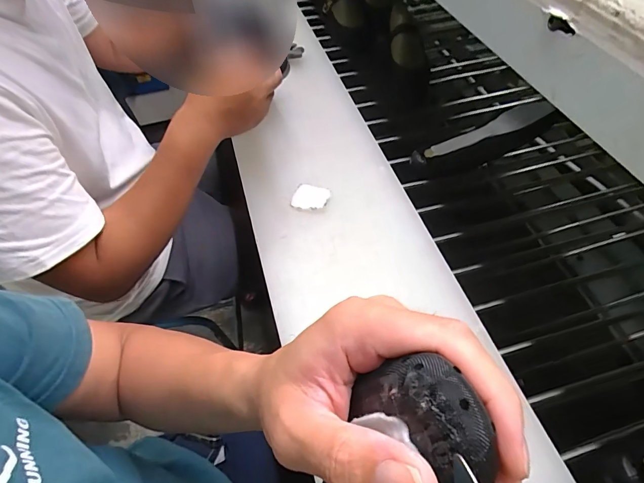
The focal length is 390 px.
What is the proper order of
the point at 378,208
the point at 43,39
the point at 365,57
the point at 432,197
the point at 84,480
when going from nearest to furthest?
the point at 84,480, the point at 43,39, the point at 378,208, the point at 432,197, the point at 365,57

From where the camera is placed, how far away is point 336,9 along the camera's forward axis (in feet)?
3.41

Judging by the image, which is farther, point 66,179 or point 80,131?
point 80,131

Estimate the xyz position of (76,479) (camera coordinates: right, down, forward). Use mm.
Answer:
(-165, 160, 261)

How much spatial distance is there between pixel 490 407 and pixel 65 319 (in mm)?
327

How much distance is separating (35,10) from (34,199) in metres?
0.26

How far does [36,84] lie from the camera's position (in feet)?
1.31

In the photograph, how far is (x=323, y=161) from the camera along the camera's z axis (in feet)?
2.21

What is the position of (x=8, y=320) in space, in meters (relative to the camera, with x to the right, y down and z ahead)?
(-0.221, 0.056, 0.274)

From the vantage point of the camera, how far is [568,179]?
0.68 metres

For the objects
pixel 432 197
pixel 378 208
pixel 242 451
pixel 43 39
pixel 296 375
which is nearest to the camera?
pixel 296 375

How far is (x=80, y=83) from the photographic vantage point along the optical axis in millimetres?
524

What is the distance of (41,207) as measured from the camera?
389 millimetres

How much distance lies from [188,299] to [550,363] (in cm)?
66.3

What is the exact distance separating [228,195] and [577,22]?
36.95 inches

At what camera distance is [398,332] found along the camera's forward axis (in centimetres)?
16.3

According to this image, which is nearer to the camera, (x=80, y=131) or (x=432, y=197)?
(x=80, y=131)

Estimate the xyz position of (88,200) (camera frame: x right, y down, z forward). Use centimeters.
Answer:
(-26.6, -4.6, 44.1)

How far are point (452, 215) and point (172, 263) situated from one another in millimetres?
509

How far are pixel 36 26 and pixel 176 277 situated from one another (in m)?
0.39

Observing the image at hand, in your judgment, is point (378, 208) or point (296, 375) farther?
point (378, 208)

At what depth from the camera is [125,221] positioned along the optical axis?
1.564 ft

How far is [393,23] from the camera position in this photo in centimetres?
87.9
